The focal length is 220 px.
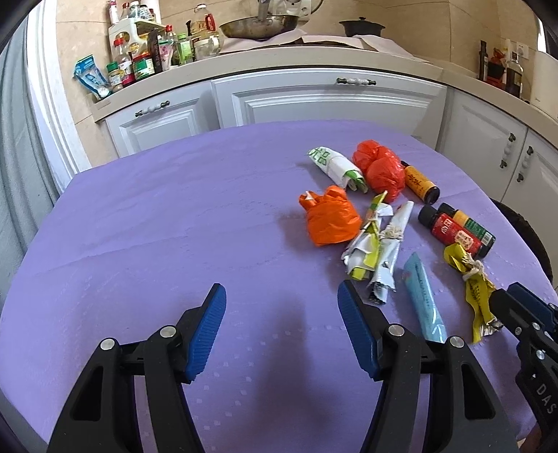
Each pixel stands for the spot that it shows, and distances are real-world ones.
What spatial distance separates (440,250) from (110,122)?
2.746 feet

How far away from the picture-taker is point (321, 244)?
0.160 meters

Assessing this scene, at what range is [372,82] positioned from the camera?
1.576 feet

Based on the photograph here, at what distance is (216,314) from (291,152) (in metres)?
0.257

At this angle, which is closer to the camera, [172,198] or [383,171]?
[383,171]

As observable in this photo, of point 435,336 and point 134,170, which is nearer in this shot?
point 435,336

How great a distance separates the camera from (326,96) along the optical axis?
531mm

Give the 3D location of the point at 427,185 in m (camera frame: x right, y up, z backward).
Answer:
(0.156, 0.044, -0.194)

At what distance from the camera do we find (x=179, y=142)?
0.383 metres

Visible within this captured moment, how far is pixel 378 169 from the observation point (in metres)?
0.197

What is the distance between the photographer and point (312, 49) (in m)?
0.458

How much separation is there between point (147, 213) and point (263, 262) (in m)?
0.164

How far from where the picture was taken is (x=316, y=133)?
352 mm

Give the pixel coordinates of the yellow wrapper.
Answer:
(471,282)

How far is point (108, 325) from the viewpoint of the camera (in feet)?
0.424

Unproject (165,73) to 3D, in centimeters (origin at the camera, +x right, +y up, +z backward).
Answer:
(-31.5, 42.7, -44.7)

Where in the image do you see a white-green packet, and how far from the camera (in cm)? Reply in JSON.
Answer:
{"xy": [333, 162], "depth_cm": 22.9}

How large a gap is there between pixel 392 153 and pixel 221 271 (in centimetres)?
20.4

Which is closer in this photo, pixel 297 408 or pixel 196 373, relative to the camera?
pixel 196 373
